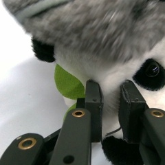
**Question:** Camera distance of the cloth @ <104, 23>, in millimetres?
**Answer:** 89 mm

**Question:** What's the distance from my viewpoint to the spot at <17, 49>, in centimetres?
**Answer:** 20.7 cm

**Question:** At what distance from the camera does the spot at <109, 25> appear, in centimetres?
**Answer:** 8.9 cm

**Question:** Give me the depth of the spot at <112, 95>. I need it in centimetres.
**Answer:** 9.6 cm

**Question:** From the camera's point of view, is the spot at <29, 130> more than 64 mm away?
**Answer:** yes

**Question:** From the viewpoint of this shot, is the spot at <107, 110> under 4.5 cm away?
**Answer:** no

